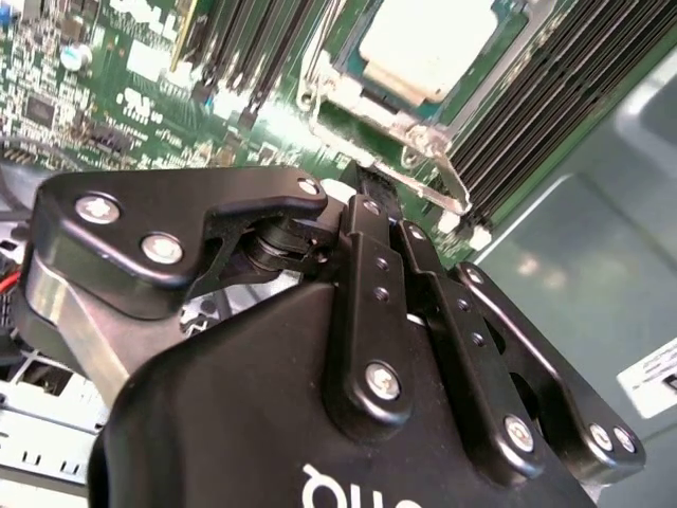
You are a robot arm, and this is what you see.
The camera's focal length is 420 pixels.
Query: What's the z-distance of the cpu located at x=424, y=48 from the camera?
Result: 16.7 cm.
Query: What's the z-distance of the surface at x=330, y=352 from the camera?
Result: 7.6 cm.
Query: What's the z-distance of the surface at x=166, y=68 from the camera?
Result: 18.1 cm.
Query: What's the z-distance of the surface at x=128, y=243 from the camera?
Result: 7.0 cm.
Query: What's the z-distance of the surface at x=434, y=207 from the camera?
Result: 20.2 cm.
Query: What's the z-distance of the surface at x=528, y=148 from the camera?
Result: 19.8 cm.
